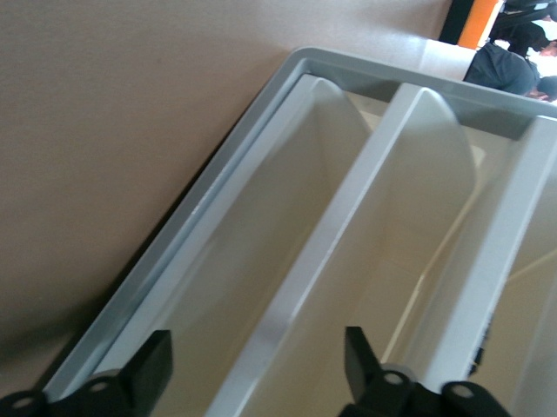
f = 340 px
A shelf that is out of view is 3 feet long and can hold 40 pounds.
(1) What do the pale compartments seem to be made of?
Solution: They seem to be made of smooth plastic.
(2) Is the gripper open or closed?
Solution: Open
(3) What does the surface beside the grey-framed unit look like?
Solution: Plain, smooth and brownish
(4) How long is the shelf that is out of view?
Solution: 3 feet
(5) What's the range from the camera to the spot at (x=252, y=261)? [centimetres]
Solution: Around 21.6 cm.
